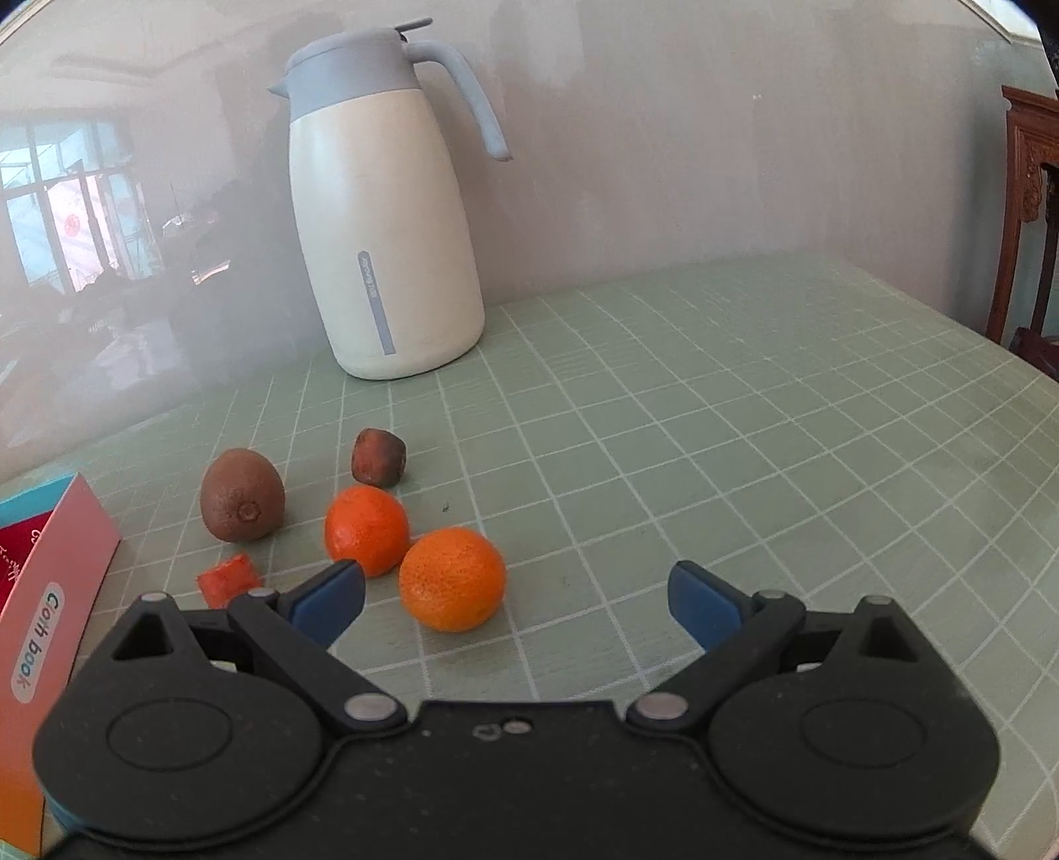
the location of the orange located at <450, 580> relative to the small brown fruit located at <380, 455>, in camera left/right, up/down, forward/back: 46 mm to the right, 41 mm down and 81 mm back
The way the small brown fruit located at <380, 455> must go, vertically in the frame, to land at the white jug is up.
toward the orange located at <450, 580>, the camera-relative depth direction for the white jug: closer
